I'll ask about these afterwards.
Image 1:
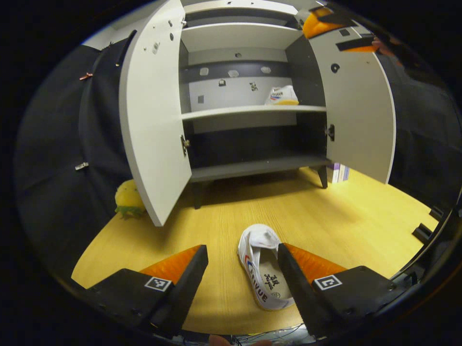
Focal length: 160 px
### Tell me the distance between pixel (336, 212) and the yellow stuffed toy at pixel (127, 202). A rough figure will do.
~27 inches

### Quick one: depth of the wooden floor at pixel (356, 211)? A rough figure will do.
~13 inches

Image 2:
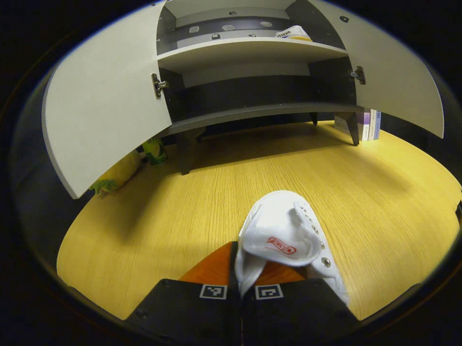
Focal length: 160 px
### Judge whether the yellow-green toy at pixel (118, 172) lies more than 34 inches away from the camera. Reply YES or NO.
NO

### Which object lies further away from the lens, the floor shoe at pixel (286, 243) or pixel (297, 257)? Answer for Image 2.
The floor shoe at pixel (286, 243)

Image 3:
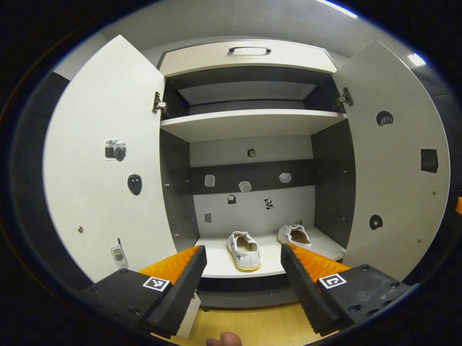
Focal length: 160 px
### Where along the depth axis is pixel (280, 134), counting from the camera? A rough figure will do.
~21 inches

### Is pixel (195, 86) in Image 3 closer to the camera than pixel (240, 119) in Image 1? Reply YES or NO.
YES

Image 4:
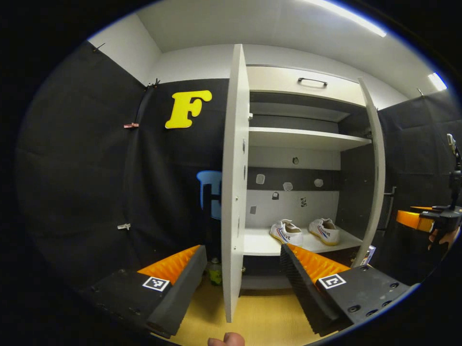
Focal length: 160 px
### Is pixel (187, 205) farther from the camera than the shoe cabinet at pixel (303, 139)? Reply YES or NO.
YES

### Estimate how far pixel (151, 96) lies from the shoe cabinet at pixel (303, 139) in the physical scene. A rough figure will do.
~42 inches

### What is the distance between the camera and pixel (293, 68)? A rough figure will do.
~17 inches

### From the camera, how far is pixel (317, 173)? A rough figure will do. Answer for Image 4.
~26 inches

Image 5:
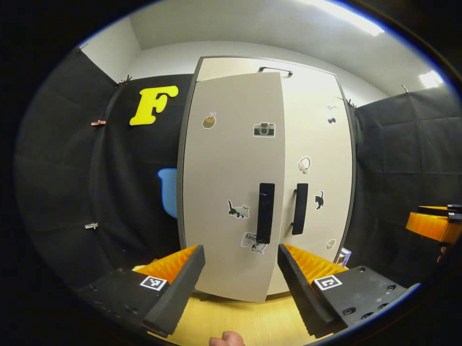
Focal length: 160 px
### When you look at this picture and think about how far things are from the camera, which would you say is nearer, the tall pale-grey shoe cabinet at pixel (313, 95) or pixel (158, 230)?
The tall pale-grey shoe cabinet at pixel (313, 95)

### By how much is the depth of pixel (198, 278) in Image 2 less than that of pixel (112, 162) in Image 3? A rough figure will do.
4 inches

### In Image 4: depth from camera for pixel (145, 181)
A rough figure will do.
~34 inches

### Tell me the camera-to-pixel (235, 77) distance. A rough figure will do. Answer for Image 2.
~18 inches

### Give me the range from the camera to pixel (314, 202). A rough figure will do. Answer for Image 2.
~8 inches

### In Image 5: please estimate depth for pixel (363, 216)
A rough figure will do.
~26 inches

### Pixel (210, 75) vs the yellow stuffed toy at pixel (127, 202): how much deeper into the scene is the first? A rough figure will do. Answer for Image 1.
~4 inches

